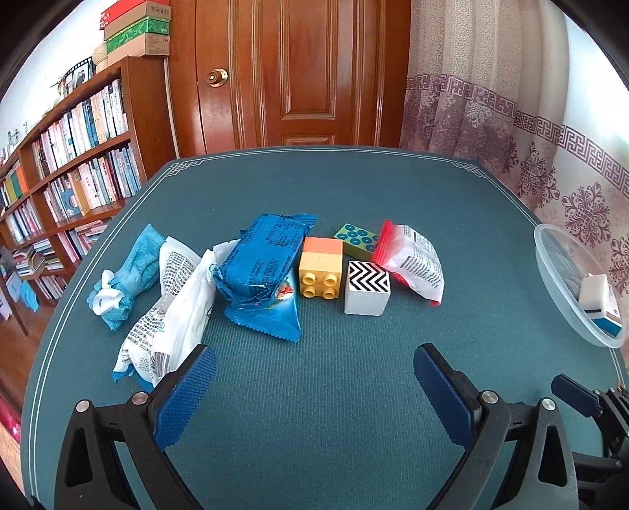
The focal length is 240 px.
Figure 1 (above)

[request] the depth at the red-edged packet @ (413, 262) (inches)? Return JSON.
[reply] {"value_in": 6.8}
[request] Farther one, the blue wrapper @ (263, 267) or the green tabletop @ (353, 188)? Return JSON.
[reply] {"value": "green tabletop"}
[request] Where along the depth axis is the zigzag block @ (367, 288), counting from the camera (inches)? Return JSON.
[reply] {"value_in": 6.6}
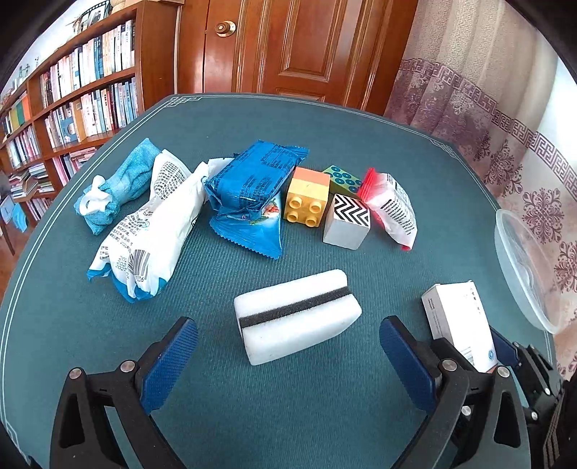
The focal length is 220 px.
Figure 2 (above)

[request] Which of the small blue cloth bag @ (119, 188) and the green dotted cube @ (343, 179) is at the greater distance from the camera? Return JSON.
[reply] {"value": "green dotted cube"}
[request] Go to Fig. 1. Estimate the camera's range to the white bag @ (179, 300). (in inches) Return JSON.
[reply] {"value_in": 5.6}
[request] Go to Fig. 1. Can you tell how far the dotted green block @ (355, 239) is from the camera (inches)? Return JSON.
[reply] {"value_in": 8.9}
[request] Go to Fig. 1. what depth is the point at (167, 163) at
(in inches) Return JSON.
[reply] {"value_in": 17.5}
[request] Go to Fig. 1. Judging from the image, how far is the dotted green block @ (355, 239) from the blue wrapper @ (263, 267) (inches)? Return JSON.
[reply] {"value_in": 4.1}
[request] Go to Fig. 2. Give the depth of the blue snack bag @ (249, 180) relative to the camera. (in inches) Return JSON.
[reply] {"value_in": 5.7}
